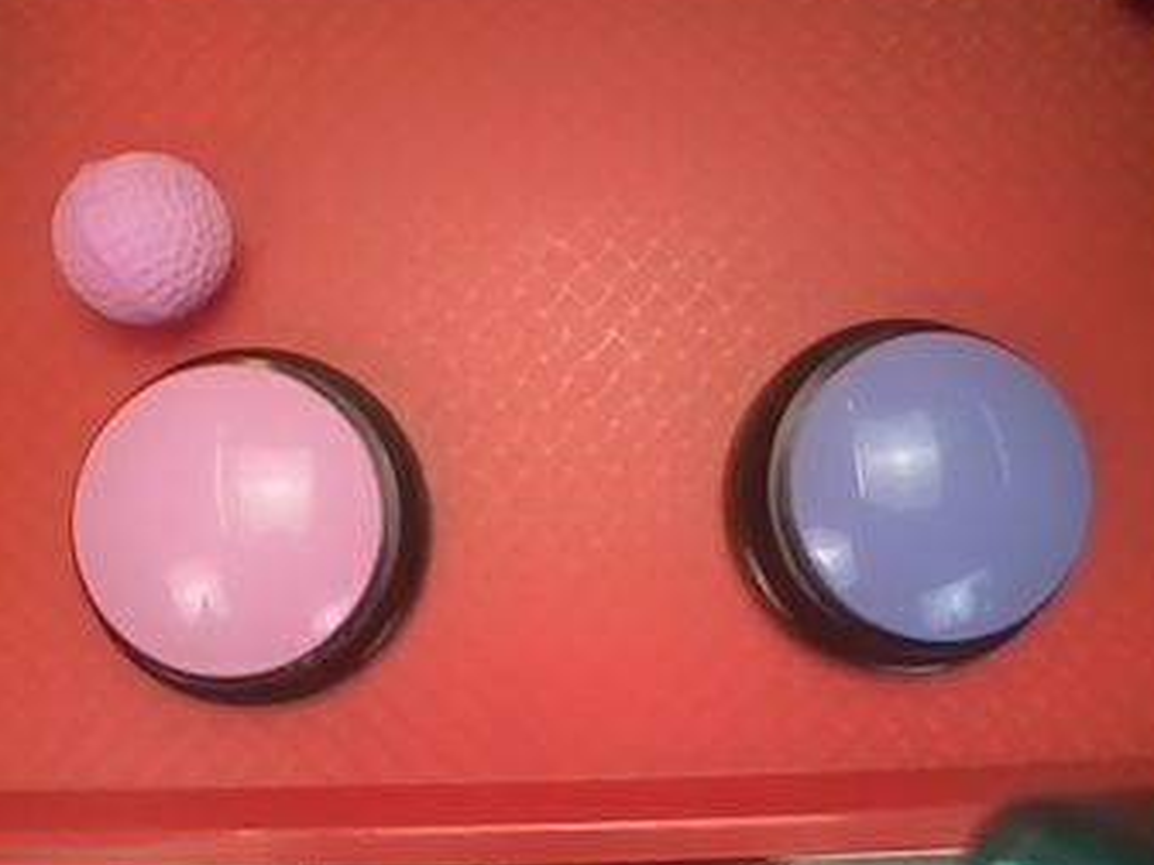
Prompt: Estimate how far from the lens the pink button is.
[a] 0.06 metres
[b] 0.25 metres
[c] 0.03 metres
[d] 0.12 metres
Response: b

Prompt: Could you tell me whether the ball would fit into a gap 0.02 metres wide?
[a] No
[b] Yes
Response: a

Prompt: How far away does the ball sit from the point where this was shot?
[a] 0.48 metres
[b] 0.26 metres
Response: b

